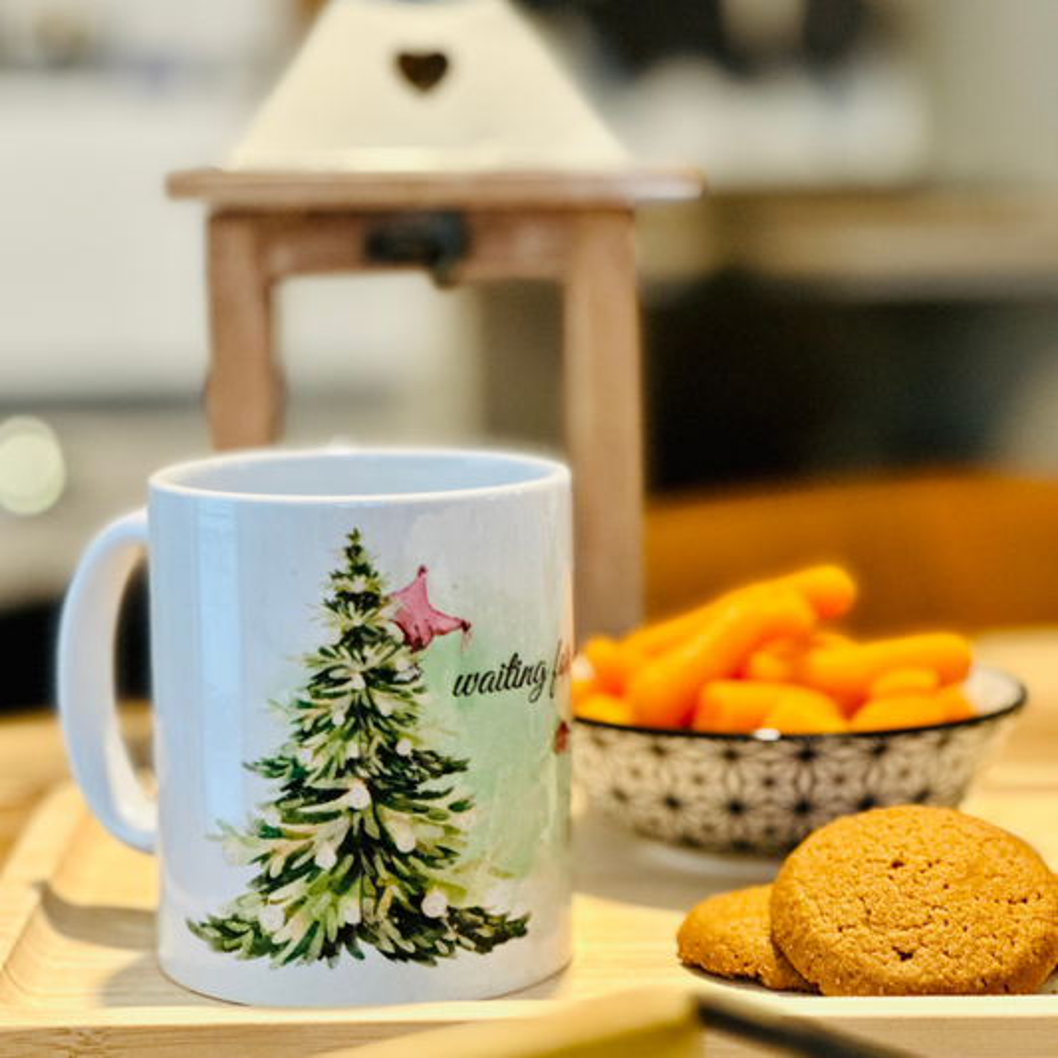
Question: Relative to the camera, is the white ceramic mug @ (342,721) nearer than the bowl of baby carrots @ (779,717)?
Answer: Yes.

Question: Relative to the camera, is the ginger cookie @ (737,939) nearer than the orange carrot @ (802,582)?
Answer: Yes.

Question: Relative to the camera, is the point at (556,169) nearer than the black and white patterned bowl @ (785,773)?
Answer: No.

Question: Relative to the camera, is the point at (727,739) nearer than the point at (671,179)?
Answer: Yes.

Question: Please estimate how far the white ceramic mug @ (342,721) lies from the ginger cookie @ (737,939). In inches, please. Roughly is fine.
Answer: 4

